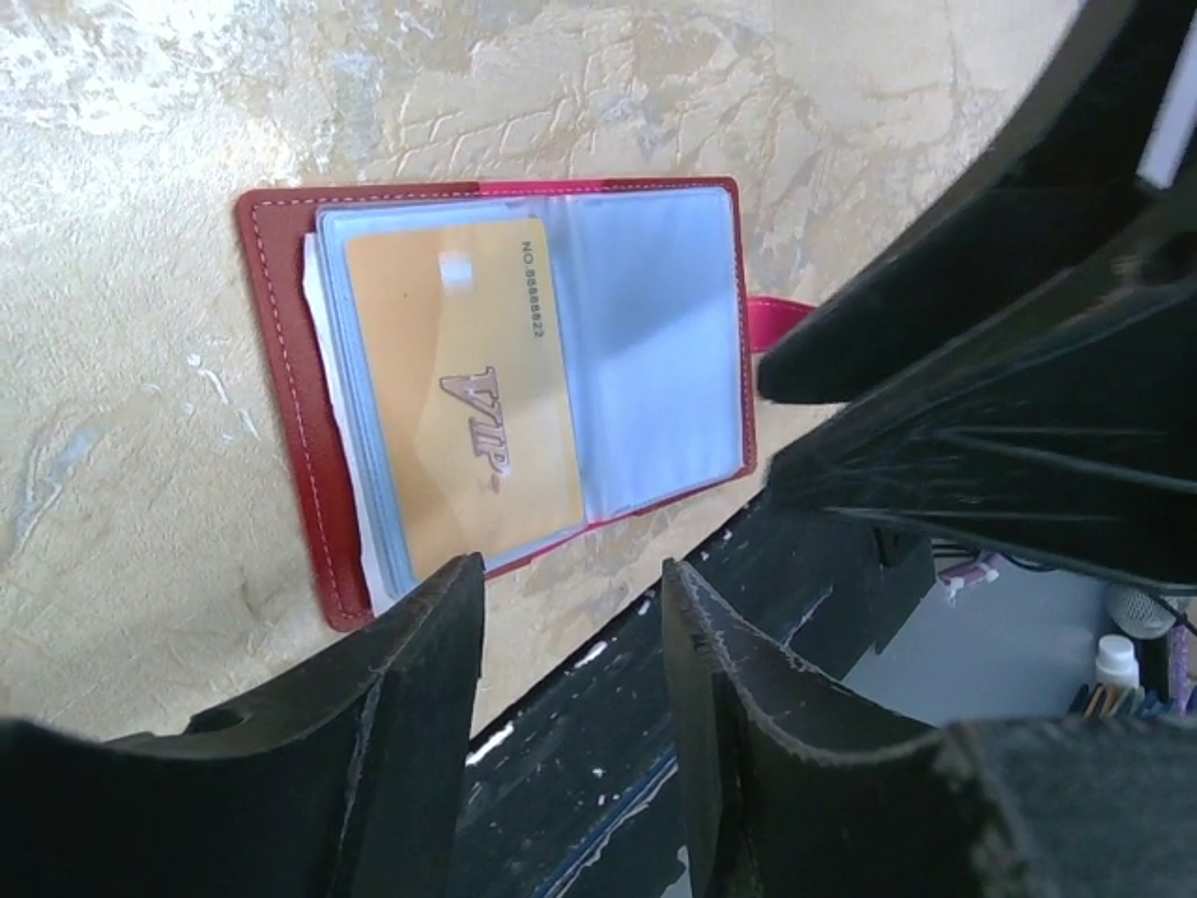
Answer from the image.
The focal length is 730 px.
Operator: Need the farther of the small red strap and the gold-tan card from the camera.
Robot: small red strap
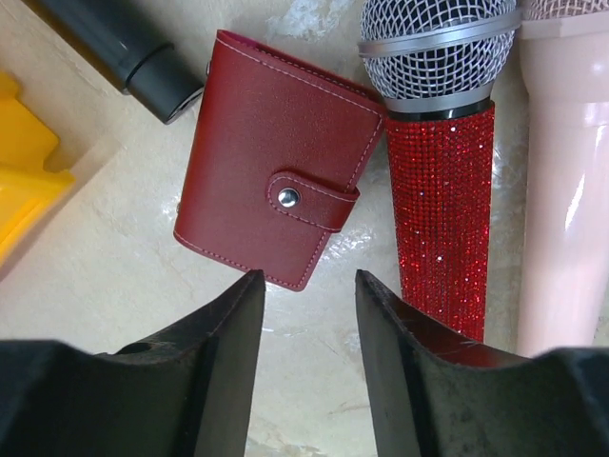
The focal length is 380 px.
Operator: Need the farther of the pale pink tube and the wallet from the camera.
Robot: wallet
